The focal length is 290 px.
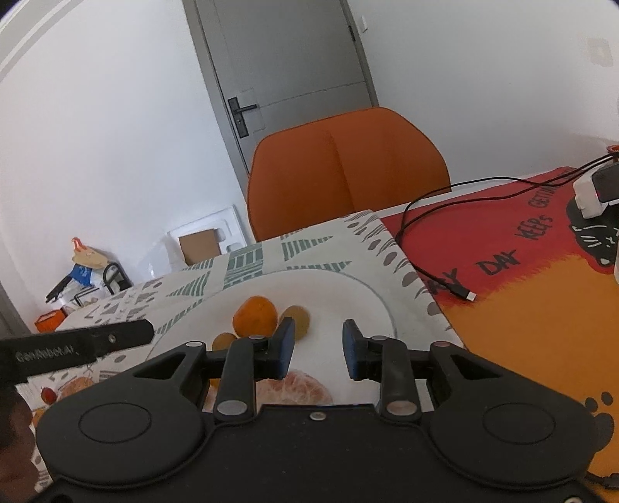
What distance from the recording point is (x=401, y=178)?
648 millimetres

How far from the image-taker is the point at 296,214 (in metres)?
0.645

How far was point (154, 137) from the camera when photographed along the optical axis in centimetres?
135.4

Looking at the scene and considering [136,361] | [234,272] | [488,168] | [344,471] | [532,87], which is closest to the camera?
[344,471]

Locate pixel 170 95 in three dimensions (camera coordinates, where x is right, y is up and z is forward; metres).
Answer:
(-0.824, 0.897, 1.265)

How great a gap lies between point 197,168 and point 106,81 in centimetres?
86.8

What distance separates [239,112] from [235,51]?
0.363 metres

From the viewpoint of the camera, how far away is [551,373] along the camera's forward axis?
0.138m

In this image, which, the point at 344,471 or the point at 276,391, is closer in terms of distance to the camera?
the point at 344,471

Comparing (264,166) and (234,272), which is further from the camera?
(264,166)

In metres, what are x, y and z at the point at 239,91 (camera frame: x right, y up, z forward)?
(-0.426, 0.890, 1.327)

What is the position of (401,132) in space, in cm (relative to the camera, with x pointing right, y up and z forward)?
(19.7, 29.8, 62.8)

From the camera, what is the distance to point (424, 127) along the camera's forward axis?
108.1 cm

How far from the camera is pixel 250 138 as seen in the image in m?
1.452

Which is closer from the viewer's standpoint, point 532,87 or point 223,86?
point 532,87

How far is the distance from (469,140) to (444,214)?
636mm

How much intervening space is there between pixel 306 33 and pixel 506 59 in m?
1.170

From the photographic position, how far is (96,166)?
52.55 inches

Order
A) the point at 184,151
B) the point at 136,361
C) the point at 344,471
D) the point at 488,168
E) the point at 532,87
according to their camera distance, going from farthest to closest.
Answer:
the point at 184,151
the point at 488,168
the point at 532,87
the point at 136,361
the point at 344,471

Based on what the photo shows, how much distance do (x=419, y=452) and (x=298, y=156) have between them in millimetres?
672

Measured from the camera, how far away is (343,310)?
8.79 inches

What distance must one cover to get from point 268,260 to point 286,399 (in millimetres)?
241

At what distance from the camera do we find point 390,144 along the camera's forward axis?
0.643 metres
